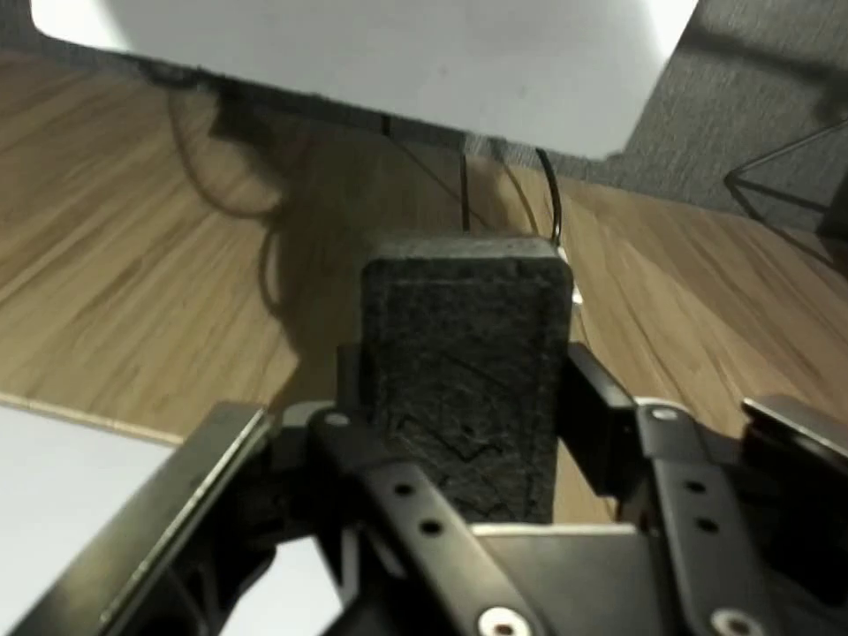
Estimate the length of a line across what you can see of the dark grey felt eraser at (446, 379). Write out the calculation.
Real size ≈ 4.7 cm
Edges: (361, 379), (557, 379)
Size in the image = 557 − 361 = 196 px
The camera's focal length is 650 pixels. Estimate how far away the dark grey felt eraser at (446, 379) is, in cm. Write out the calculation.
Distance from the camera = focal length × real size ÷ size in the image = 650 × 4.7 ÷ 196 = 15.6 cm
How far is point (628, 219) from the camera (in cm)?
108.8
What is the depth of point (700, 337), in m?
0.77
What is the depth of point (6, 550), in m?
0.38
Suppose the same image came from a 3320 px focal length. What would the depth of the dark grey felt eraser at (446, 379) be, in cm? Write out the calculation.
Distance from the camera = focal length × real size ÷ size in the image = 3320 × 4.7 ÷ 196 = 79.6 cm
